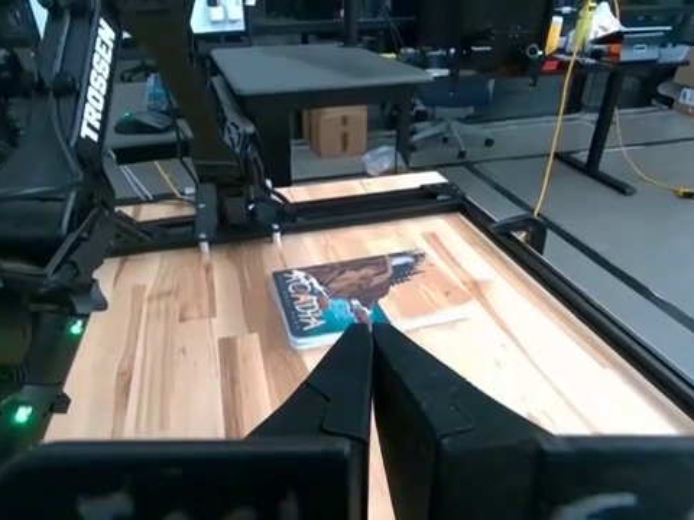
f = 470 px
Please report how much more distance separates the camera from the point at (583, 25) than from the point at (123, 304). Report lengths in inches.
I'd say 78.7 inches.
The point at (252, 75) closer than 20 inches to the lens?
no
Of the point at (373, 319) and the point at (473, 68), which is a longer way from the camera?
My answer is the point at (473, 68).
